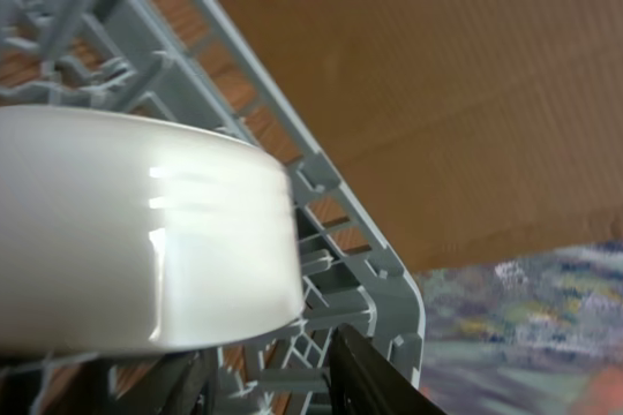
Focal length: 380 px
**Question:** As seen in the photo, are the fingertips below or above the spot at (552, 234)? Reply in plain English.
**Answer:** In the photo, the fingertips are below the spot at (552, 234).

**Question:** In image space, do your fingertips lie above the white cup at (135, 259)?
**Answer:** No.

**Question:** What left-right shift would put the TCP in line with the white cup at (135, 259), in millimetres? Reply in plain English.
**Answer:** Measured left/right from the fingertips, the white cup at (135, 259) sits 27 millimetres to the left.

